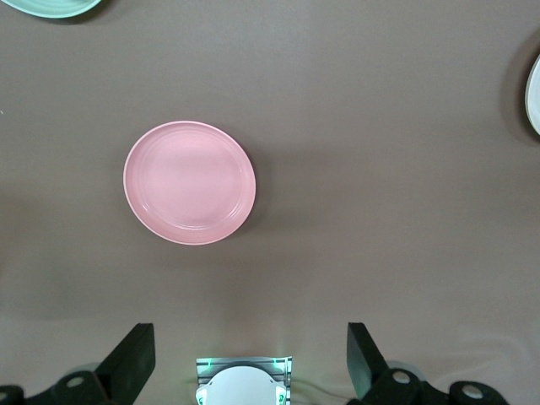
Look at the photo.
gripper-frame vertical shift to the pink dish at (190,176):
up: 7.7 centimeters
the pink dish at (190,176) sideways correction:
left: 11.9 centimeters
the pink dish at (190,176) depth value:
51.0 centimeters
